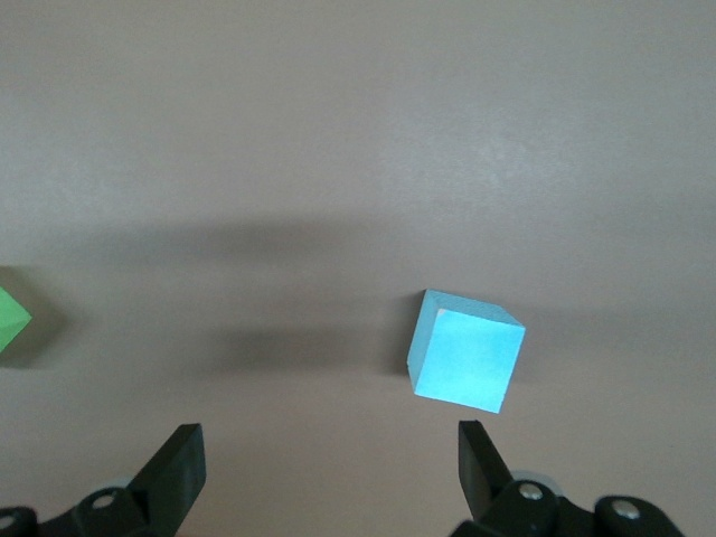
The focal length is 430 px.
Which sits in front relative to the camera, the spot at (283, 435) or the light blue block at (467, 352)? Use a full sentence.
=> Weighing the spot at (283, 435) against the light blue block at (467, 352) for camera distance, the nearer is the light blue block at (467, 352).
What is the true 3D distance from the light blue block at (467, 352) to the spot at (478, 201) in cm? Use a full sentence.
=> From the light blue block at (467, 352) to the spot at (478, 201) it is 11.3 cm.
Could you estimate how far the spot at (175, 52) is from the camera in cm? Use a full sentence.
=> From the viewpoint of this photo, the spot at (175, 52) is 30.8 cm away.
